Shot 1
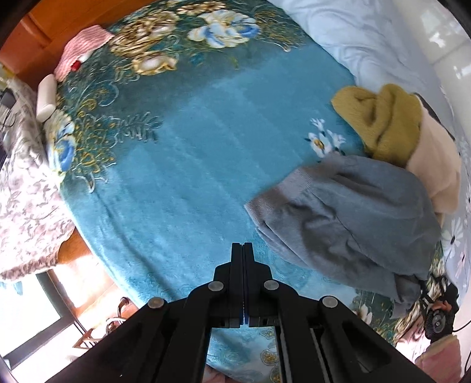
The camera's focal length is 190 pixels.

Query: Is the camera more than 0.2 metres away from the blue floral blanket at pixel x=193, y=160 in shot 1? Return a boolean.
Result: true
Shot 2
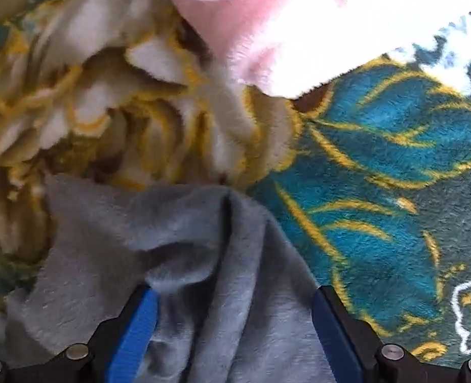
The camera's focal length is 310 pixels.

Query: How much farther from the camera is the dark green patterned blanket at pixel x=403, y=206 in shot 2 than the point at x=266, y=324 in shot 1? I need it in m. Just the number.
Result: 0.069
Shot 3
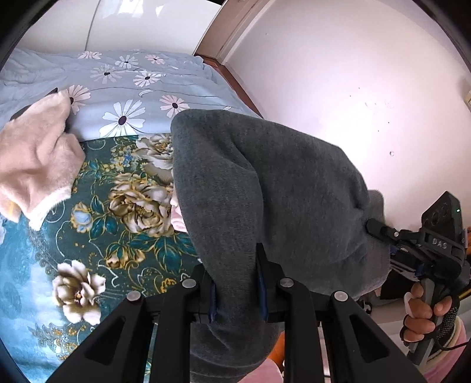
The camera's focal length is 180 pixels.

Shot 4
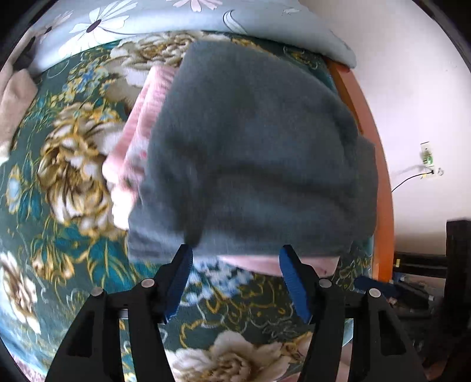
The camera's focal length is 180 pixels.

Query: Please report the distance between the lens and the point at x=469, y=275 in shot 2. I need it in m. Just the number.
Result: 0.130
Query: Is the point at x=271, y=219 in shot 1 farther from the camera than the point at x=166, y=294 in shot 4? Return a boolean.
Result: true
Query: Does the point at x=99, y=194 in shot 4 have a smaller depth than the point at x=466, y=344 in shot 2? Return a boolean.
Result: false
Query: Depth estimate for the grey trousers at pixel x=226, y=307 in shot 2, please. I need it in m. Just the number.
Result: 0.126
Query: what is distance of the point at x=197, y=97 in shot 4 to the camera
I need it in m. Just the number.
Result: 0.117
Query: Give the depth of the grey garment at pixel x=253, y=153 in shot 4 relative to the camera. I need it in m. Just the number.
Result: 0.133
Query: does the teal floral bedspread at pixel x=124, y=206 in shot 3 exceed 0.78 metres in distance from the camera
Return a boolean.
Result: false
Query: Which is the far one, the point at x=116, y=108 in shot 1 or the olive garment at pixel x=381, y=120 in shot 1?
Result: point at x=116, y=108 in shot 1
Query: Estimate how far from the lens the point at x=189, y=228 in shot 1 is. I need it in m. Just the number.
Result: 0.302
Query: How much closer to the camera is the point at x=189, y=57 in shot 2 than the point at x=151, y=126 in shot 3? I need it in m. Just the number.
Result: 0.463
